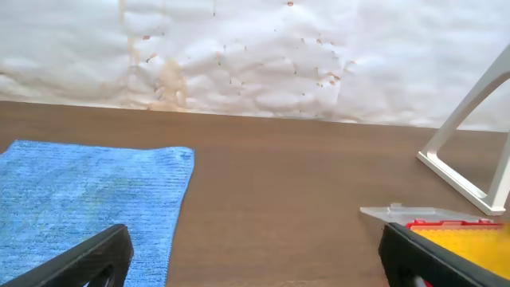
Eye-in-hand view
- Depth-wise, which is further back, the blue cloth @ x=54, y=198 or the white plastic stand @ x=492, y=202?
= white plastic stand
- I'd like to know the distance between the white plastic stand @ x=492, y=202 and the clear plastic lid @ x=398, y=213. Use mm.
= 149
